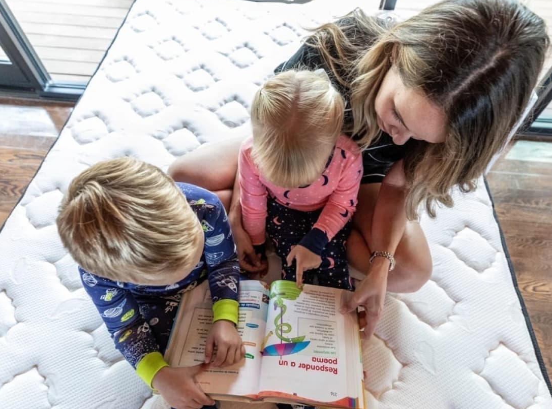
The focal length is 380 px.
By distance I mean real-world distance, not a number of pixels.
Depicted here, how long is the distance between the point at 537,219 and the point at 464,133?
809 millimetres

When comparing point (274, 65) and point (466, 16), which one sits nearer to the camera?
point (466, 16)

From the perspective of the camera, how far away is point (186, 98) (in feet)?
3.69

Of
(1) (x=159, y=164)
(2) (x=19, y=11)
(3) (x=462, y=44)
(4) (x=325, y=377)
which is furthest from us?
(2) (x=19, y=11)

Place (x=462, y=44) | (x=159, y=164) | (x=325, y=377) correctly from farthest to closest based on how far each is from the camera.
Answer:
(x=159, y=164)
(x=325, y=377)
(x=462, y=44)

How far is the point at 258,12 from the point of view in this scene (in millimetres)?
1355

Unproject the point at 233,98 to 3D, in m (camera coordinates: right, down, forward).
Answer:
(-0.13, -0.31, 1.14)

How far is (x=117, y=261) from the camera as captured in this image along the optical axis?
0.49 meters

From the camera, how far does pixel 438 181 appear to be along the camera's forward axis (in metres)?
0.62

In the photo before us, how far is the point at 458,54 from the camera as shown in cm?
47

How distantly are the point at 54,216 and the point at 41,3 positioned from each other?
116 centimetres

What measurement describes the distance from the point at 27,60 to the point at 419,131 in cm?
134

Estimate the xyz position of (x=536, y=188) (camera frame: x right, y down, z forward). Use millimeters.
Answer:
(815, -51, 1193)

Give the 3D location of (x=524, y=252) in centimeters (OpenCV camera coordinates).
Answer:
(69, 13, 106)

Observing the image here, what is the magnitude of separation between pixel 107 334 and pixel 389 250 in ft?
1.89

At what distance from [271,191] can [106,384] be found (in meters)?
0.48

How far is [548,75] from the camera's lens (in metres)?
1.22

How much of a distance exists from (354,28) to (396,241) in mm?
392

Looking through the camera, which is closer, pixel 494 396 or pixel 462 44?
pixel 462 44

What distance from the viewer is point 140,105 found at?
44.0 inches

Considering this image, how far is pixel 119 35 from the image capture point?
129cm

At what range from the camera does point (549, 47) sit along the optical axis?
49cm

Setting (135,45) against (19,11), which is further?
(19,11)
